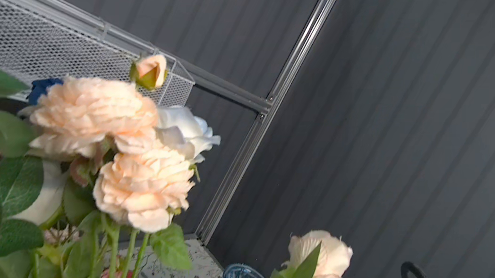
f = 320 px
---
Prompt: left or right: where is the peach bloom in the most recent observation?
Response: left

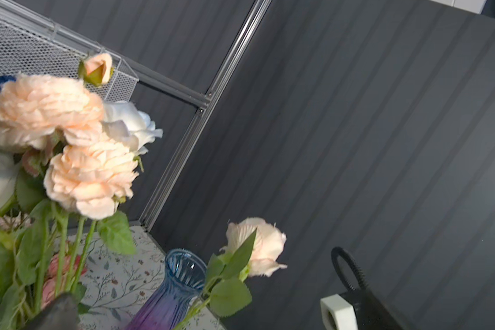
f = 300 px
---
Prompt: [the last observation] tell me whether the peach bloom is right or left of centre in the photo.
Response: left

